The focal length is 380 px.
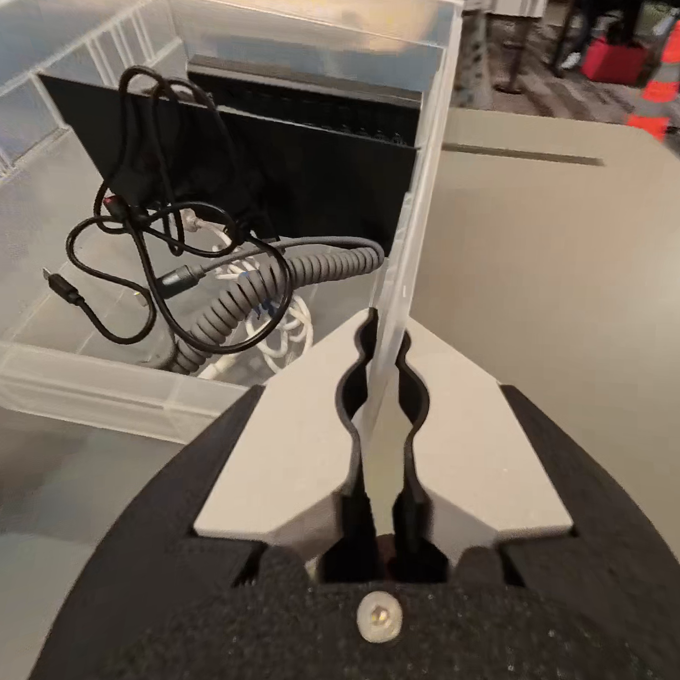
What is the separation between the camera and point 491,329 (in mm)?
271

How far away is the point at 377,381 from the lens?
0.128 m

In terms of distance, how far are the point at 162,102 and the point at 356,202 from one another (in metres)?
0.104

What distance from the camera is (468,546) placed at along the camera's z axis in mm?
63

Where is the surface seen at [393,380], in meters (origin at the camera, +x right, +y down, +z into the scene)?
(0.035, 0.026, 0.238)

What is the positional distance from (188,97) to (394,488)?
0.775ft

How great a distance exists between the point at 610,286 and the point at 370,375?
0.952ft

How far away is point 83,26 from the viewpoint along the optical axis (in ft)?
0.793

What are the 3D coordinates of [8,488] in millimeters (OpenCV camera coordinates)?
(-153, 70, 200)

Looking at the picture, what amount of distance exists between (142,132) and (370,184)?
119 millimetres

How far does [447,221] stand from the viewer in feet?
1.221

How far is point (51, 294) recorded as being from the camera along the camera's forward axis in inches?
9.63

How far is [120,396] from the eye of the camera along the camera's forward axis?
143mm

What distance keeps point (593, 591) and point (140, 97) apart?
9.91 inches

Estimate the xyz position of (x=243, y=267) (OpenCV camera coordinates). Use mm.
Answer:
(-54, -42, 237)

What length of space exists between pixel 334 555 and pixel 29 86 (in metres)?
0.271

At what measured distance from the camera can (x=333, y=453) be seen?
0.254ft

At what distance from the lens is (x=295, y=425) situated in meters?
0.085
